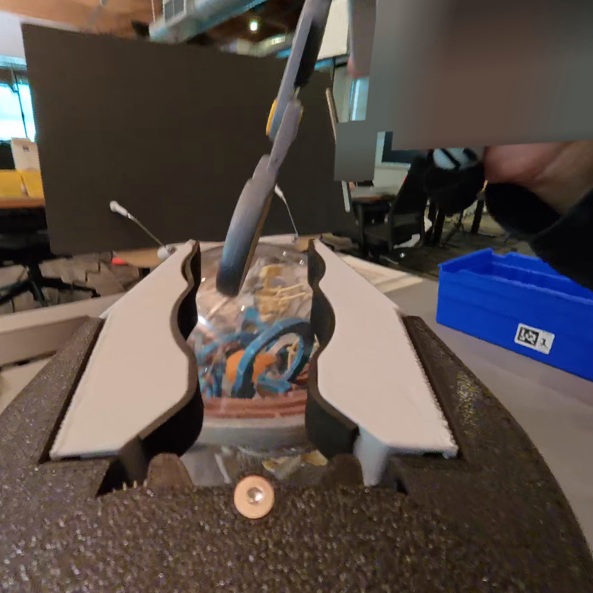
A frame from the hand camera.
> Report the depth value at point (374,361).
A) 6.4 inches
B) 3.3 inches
B
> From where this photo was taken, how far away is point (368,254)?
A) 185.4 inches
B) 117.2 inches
B
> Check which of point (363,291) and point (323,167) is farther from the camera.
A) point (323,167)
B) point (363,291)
A
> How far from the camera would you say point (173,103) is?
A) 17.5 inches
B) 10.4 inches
A
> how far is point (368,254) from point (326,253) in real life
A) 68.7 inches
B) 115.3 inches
B
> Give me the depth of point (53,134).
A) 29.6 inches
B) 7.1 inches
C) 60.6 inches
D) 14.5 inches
D
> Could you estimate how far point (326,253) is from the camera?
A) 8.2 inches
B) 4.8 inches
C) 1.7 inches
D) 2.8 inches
B
